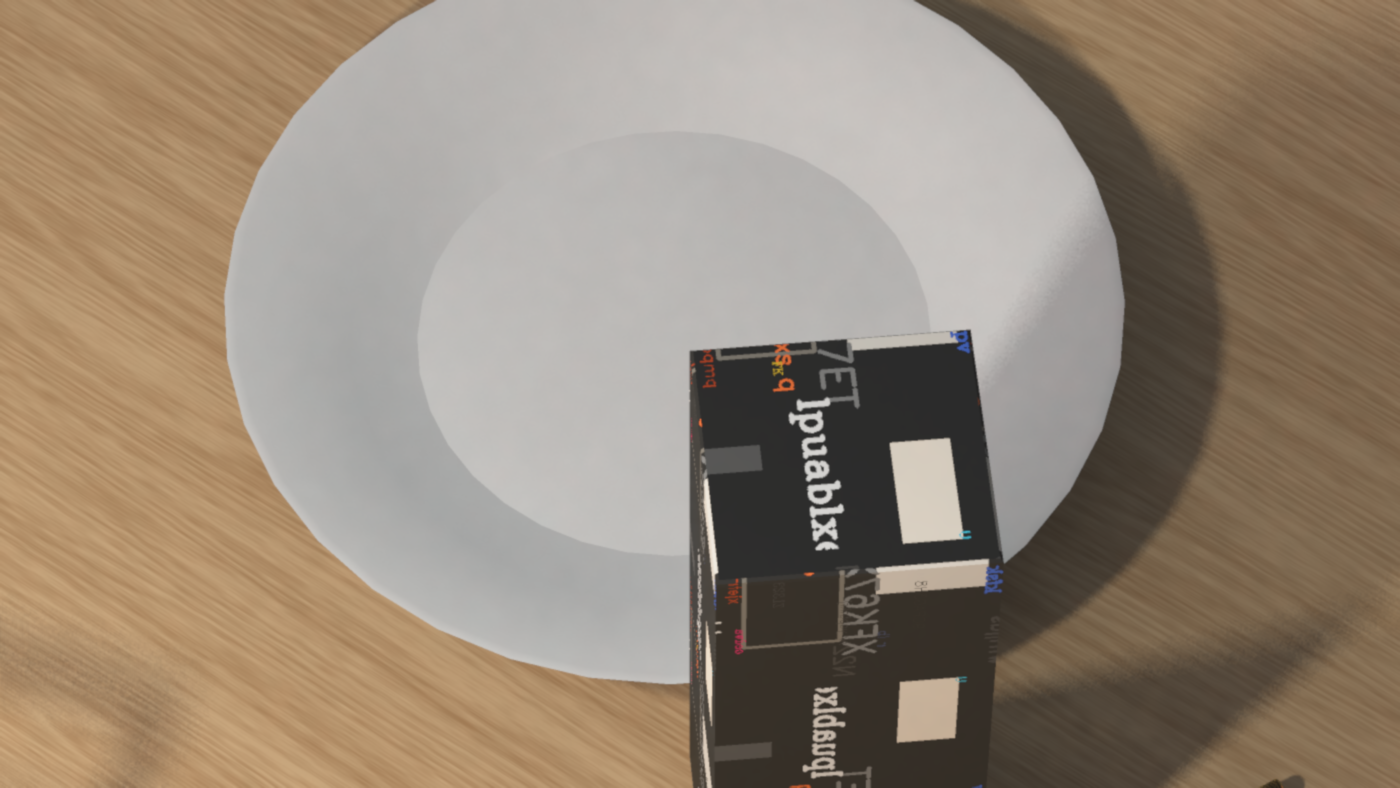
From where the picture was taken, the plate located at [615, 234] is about 184 cm away.
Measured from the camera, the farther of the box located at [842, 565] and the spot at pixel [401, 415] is the spot at pixel [401, 415].
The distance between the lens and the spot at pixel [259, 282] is 181 cm.
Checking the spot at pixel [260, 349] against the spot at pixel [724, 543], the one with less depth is the spot at pixel [724, 543].
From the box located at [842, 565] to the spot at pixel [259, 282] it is 32 cm.
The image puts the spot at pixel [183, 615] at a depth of 177 cm.
